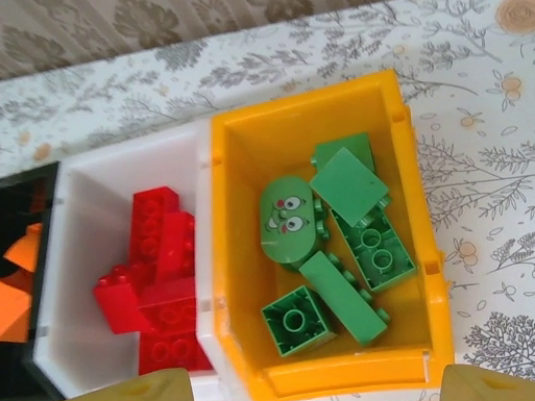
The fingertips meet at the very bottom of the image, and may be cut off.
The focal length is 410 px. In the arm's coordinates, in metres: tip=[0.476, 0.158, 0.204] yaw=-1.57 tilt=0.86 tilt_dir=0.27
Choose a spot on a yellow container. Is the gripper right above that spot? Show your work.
Yellow container: pixel (265, 142)
Spot straight below the gripper: (392, 389)
Offset right in the picture ≈ -0.069 m
Offset up in the picture ≈ 0.159 m
Picture right, in the arm's axes = (cos(yaw), sin(yaw)) = (cos(-1.57), sin(-1.57)) = (0.001, -1.000)
Picture up, in the arm's axes = (-sin(yaw), cos(yaw)) = (1.000, 0.001)
Move = offset right × picture right + offset up × picture up = -0.069 × (0.001, -1.000) + 0.159 × (1.000, 0.001) = (0.159, 0.069) m
New position = tip + move = (0.476, 0.158) + (0.159, 0.069) = (0.635, 0.227) m
Distance to move = √(0.159² + 0.069²) = 0.173 m
Lined up (within 0.02 m)? 0.173 ≥ 0.02, so no
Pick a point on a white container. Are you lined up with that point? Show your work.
White container: pixel (77, 353)
Spot straight below the gripper: (392, 389)
Offset right in the picture ≈ -0.198 m
Offset up in the picture ≈ 0.024 m
Picture right, in the arm's axes = (cos(yaw), sin(yaw)) = (cos(-1.57), sin(-1.57)) = (0.001, -1.000)
Picture up, in the arm's axes = (-sin(yaw), cos(yaw)) = (1.000, 0.001)
Move = offset right × picture right + offset up × picture up = -0.198 × (0.001, -1.000) + 0.024 × (1.000, 0.001) = (0.024, 0.198) m
New position = tip + move = (0.476, 0.158) + (0.024, 0.198) = (0.500, 0.356) m
Distance to move = √(0.024² + 0.198²) = 0.199 m
Lined up (within 0.02 m)? 0.199 ≥ 0.02, so no
